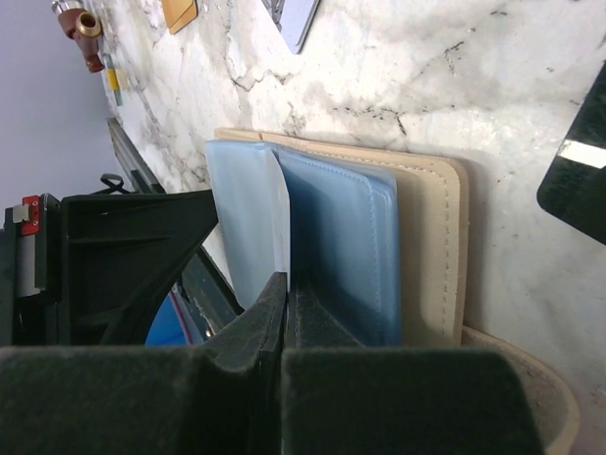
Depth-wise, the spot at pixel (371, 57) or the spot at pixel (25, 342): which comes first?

The spot at pixel (371, 57)

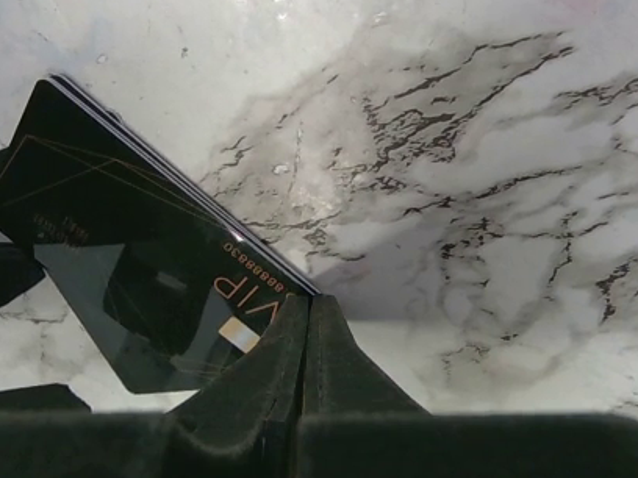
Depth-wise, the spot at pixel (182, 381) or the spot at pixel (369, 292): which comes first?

The spot at pixel (369, 292)

